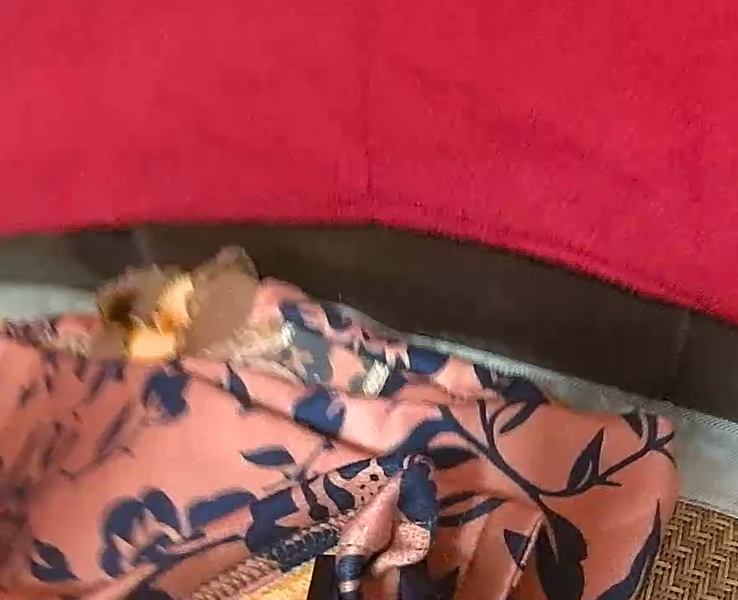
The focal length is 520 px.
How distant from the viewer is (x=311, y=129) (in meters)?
0.19

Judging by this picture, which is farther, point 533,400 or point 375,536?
point 533,400

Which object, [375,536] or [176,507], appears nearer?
[375,536]

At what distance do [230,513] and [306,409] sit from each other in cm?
4.6

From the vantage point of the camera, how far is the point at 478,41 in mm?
149

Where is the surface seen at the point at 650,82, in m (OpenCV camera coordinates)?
(0.082, -0.069, 0.128)

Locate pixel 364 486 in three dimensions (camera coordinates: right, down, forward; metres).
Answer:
(-0.001, 0.054, 0.142)

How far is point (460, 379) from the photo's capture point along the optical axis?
0.18 meters

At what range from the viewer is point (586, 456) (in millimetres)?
140

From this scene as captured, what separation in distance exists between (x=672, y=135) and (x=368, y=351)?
13.4cm

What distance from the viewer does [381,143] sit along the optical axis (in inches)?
6.97

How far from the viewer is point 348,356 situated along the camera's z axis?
0.20m

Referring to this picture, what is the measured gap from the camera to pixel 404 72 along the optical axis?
0.16 meters

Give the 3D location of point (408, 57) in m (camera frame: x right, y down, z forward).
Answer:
(0.014, -0.083, 0.161)

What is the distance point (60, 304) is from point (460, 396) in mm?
309

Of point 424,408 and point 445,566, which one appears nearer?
point 445,566

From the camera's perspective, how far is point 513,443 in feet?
0.49

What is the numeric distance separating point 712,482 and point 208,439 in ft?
0.59

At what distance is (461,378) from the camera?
7.17 inches

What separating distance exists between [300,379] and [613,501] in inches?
4.68

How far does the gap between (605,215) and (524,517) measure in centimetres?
9.4
